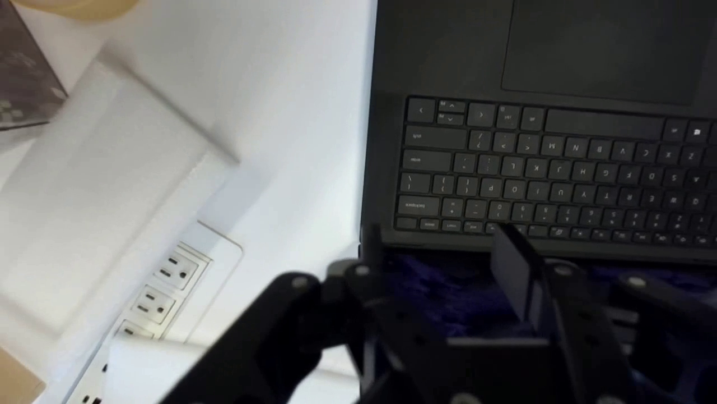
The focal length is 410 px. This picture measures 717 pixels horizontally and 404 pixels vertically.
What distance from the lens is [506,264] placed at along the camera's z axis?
15.5cm

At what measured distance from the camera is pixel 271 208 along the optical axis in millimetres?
329

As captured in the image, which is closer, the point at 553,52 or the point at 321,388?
the point at 553,52

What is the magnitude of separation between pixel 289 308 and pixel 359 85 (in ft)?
0.759

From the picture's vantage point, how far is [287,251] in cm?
33.9

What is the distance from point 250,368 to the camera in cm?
8.5

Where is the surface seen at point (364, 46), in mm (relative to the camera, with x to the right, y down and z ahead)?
(2, -114, 299)

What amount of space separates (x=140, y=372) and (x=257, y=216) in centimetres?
17.3

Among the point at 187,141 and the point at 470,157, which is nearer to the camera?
the point at 187,141

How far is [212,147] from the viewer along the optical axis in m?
0.299

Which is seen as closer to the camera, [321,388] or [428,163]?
[428,163]

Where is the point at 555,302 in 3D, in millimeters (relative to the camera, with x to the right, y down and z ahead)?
(48, 24, 102)

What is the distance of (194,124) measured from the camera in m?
0.307

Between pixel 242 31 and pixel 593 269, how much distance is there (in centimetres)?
33.7

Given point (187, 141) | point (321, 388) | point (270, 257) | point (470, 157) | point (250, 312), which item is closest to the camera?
point (250, 312)

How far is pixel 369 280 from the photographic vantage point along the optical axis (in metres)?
0.120

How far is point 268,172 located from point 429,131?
12.9cm

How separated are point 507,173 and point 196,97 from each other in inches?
9.57

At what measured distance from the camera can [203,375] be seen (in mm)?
84

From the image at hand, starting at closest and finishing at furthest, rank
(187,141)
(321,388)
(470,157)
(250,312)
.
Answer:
(250,312) → (187,141) → (470,157) → (321,388)

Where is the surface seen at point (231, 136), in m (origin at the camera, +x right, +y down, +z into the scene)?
(-0.099, -0.051, 0.312)

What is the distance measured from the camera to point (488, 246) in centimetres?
33.9

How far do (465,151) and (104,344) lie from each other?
33.9cm
